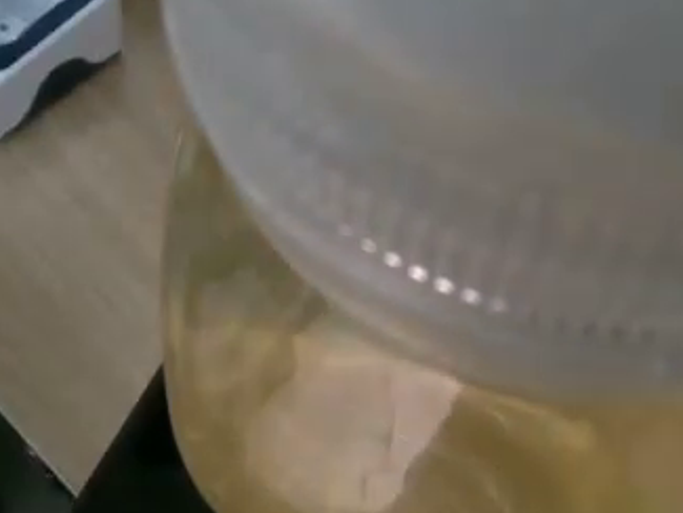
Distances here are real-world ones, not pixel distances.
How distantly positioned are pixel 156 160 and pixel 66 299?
0.108 m

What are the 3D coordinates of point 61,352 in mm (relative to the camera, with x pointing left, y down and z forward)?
(161, 56, 406)

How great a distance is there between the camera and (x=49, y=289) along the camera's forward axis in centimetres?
41.6

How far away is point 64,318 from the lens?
41.3 centimetres

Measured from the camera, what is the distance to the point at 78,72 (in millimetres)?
445

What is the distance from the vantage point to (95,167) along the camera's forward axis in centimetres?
44.9

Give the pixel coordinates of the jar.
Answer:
(562, 398)

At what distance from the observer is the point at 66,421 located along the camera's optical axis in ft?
1.296

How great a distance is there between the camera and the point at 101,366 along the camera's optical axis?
41.1cm

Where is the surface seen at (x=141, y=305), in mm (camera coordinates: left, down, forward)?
(121, 31, 428)

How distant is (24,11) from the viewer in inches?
15.80

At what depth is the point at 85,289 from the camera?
422mm
